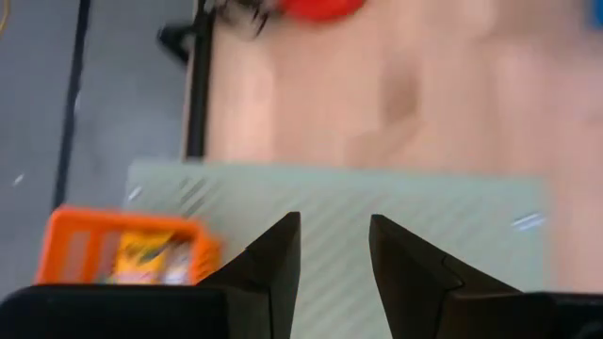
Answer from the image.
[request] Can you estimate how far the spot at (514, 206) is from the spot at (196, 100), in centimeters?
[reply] 41.6 centimeters
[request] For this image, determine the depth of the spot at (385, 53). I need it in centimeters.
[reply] 38.2 centimeters
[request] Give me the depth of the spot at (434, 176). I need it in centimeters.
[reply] 34.8 centimeters
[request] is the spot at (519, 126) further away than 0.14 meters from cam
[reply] yes
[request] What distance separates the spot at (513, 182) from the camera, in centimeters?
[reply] 32.8 centimeters
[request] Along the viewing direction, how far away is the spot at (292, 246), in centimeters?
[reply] 8.2 centimeters
